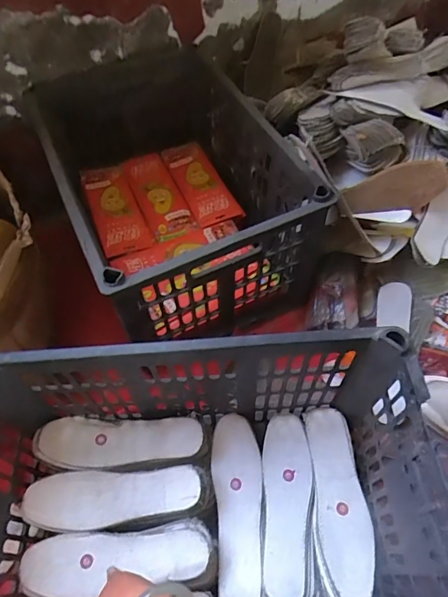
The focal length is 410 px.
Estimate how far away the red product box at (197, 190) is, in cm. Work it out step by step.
Edge pixels: (180, 146), (223, 222)
Real span ~ 18.8 cm
Apparent span = sqrt((223 - 180)**2 + (222 - 146)**2) = 87 px
Distance from the camera = focal length * real span / apparent span = 410 * 18.8 / 87 = 88.6 cm
